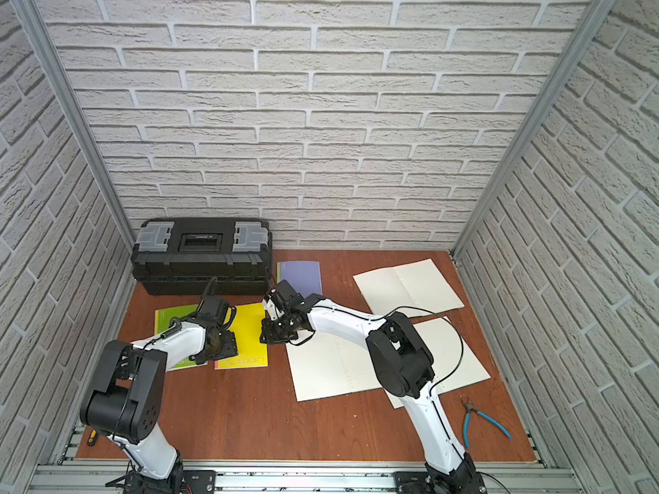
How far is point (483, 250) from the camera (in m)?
1.119
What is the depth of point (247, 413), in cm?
86.8
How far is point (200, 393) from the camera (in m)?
0.899
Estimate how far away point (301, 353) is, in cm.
97.5
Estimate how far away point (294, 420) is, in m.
0.859
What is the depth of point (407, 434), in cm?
84.0
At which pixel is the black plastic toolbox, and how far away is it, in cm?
(176, 256), 97.1 cm
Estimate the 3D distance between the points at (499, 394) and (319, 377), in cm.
48.3
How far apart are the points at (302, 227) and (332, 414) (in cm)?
63.4
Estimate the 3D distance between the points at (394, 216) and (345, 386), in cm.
60.7
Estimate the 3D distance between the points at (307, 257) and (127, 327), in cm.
63.5
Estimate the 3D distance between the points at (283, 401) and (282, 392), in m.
0.024
